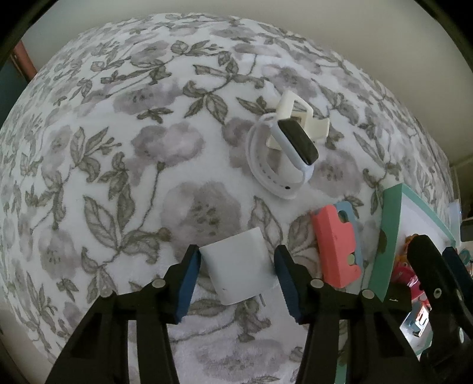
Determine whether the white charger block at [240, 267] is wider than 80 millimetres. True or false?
false

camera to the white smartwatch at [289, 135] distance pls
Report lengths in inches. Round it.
4 inches

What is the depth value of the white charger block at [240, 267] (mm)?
110 millimetres

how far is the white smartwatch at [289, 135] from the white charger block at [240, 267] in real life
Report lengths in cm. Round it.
9 centimetres

